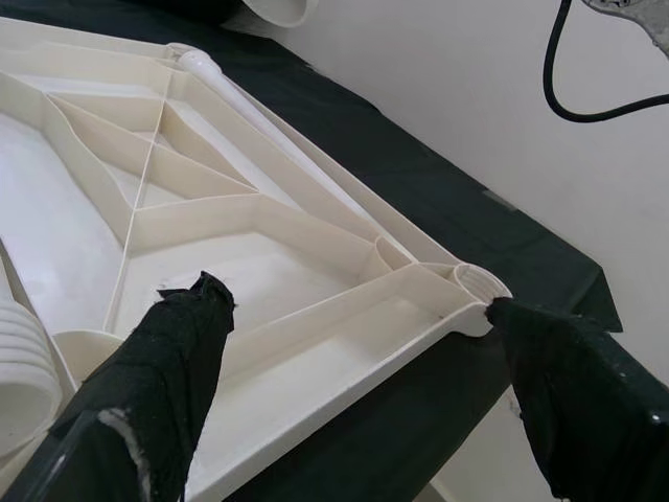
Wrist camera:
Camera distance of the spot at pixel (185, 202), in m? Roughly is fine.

0.28

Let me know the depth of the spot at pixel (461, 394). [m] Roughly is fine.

0.29

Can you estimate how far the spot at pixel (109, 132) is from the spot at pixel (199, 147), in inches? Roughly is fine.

3

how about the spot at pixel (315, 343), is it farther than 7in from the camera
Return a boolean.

true

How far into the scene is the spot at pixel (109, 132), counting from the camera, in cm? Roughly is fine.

32

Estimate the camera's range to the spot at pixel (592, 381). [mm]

70

